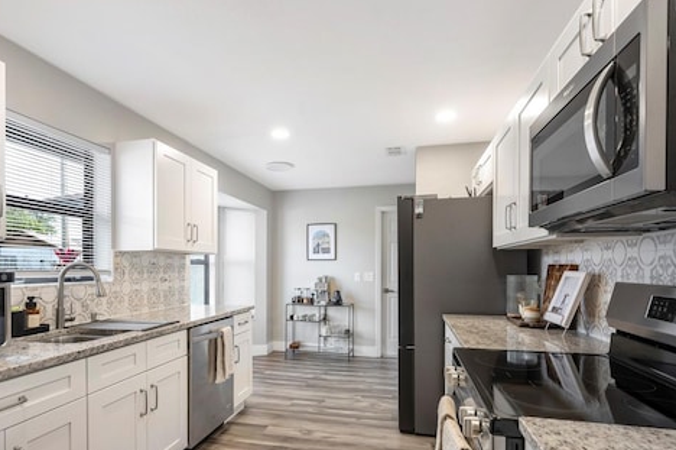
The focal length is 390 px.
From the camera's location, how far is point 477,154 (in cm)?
387

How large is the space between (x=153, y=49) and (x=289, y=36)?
2.44ft

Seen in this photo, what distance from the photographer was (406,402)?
9.47 ft

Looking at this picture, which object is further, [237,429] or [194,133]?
[194,133]

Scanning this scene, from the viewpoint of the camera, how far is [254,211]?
18.4 ft

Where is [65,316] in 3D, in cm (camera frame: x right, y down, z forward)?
(-161, 54, 214)

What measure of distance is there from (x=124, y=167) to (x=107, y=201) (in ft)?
0.90

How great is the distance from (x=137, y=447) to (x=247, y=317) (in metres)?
1.48

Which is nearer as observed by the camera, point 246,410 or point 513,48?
point 513,48

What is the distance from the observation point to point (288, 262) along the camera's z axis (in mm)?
5721

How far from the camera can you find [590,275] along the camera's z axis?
196 cm

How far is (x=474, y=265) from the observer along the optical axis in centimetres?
289

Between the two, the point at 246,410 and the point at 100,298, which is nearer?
the point at 100,298

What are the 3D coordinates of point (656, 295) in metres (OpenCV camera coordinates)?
(0.98, 0.23, 1.28)

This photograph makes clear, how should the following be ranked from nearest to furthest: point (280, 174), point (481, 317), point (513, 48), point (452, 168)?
1. point (513, 48)
2. point (481, 317)
3. point (452, 168)
4. point (280, 174)

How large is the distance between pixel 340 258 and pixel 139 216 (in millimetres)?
3349

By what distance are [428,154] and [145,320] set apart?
2924 millimetres

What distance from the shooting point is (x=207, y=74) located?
7.77ft

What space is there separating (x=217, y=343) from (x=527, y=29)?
102 inches

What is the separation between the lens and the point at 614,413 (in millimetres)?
919

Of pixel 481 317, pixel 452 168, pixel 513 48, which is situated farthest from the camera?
pixel 452 168

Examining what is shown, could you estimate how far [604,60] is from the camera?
1.05 m

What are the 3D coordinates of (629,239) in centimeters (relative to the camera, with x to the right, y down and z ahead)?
(116, 7, 167)
